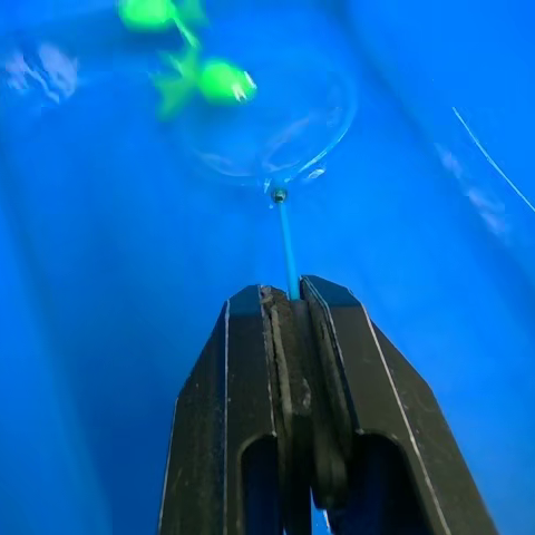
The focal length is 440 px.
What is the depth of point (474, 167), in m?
0.163
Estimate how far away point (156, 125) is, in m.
0.168
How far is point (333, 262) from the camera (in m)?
0.152
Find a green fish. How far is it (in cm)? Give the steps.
Location: (216, 81)
Edges: (157, 88), (244, 70)
Span in the image = sqrt((244 - 157)^2 + (88 - 70)^2) = 89 px
Real span ≈ 3.5 cm
Depth = focal length * real span / span in the image = 440 * 3.5 / 89 = 17.3 cm
